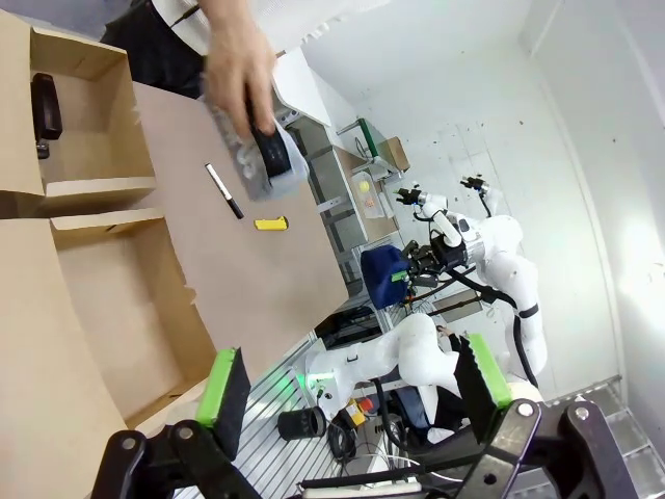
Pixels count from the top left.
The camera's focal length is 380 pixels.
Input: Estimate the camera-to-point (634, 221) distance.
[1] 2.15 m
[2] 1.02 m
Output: 1
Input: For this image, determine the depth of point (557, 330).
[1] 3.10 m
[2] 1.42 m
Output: 1
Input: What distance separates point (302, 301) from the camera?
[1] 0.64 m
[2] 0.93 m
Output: 2
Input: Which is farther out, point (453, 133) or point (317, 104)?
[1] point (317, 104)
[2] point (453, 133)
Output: 2
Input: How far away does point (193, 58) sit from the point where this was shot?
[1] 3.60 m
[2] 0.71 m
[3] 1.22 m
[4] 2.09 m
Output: 2
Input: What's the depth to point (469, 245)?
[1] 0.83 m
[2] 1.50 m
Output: 1
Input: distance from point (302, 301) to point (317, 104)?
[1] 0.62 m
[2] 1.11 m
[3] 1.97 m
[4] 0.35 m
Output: 2
